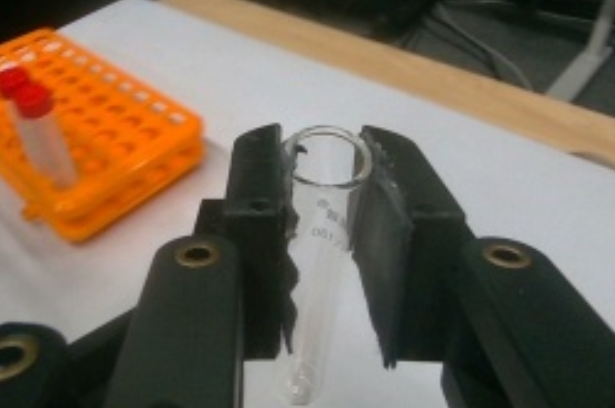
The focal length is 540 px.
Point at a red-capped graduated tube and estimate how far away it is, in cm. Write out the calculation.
Position in the image: (40, 136)
Opposite edges: (23, 142), (61, 130)
Size in pixels = √((61 − 23)² + (142 − 130)²) = 40 px
Real size ≈ 2.4 cm
Distance from the camera = focal length × real size / size in pixels = 540 × 2.4 / 40 = 32.4 cm
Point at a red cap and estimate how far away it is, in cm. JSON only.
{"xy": [35, 102], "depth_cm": 29.3}
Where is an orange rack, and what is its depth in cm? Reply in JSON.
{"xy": [131, 131], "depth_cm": 38.6}
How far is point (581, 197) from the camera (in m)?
0.373
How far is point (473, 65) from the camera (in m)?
1.656
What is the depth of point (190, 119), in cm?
39.2
